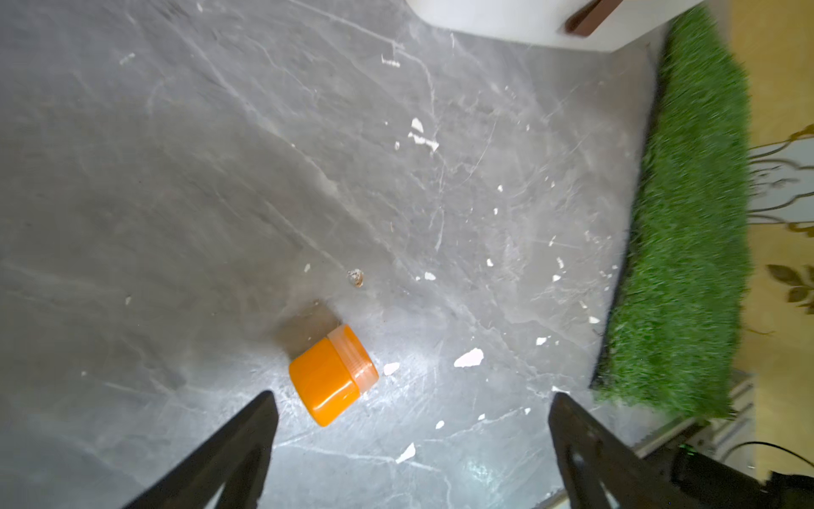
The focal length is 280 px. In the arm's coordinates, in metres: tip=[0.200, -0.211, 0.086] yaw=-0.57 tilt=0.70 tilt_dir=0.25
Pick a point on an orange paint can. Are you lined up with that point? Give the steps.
Orange paint can: at (331, 374)
Where the gripper would land, going straight down: (361, 361)
Error right in the picture ≈ -0.014 m
Error up in the picture ≈ -0.004 m
Picture right, in the arm's axes = (cos(yaw), sin(yaw)) = (cos(-0.57), sin(-0.57)) = (0.842, -0.540)
Picture up, in the arm's axes = (-sin(yaw), cos(yaw)) = (0.540, 0.842)
Move = error right · picture right + error up · picture up = -0.014 · (0.842, -0.540) + (-0.004) · (0.540, 0.842) = (-0.014, 0.004) m
Goal = tip + move = (0.200, -0.211) + (-0.014, 0.004) = (0.186, -0.207) m
Distance to move = √((-0.014)² + 0.004²) = 0.015 m
Lined up (within 0.02 m)? 0.015 < 0.02, so yes
